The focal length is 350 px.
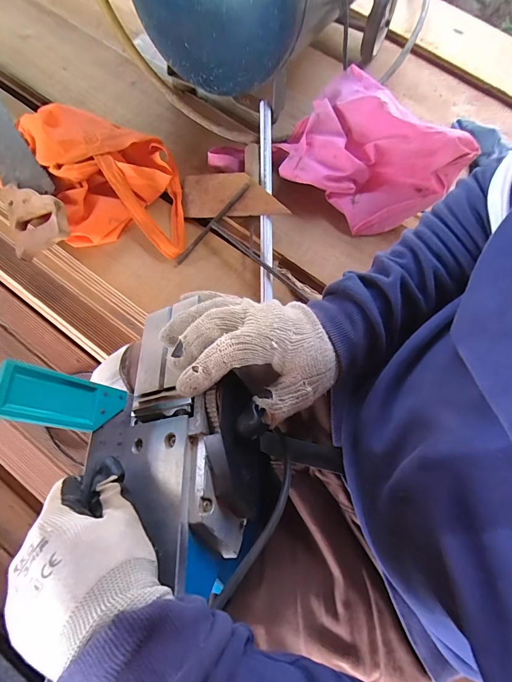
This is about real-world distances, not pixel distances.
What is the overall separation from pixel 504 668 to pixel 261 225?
57.4 cm

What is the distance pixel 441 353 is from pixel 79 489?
0.963ft

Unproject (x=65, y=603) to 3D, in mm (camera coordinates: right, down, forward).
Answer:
(-104, 143, 189)

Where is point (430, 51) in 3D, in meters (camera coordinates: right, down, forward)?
(0.440, -0.732, 0.878)

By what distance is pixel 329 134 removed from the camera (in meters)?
0.61

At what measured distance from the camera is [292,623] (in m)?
0.29

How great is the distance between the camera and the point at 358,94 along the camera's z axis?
0.61 m

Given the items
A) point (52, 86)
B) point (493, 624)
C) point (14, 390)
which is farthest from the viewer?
point (52, 86)

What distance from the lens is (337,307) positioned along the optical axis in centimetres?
31.9

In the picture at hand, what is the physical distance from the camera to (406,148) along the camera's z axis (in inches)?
21.61

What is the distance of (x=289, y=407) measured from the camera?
0.28 m

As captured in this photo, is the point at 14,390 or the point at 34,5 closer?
the point at 14,390

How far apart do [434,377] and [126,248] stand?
0.53 m

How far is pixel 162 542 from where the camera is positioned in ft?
0.84

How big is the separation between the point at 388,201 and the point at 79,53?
748mm

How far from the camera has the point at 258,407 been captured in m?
0.28

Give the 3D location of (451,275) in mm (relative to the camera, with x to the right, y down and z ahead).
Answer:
(180, -60, 320)

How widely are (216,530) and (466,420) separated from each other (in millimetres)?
193

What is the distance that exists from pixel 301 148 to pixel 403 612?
0.66m

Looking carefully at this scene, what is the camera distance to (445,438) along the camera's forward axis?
0.24 meters

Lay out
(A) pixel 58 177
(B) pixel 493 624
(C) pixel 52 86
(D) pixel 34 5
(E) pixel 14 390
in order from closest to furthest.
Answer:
(B) pixel 493 624 < (E) pixel 14 390 < (A) pixel 58 177 < (C) pixel 52 86 < (D) pixel 34 5

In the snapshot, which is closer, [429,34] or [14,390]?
[14,390]
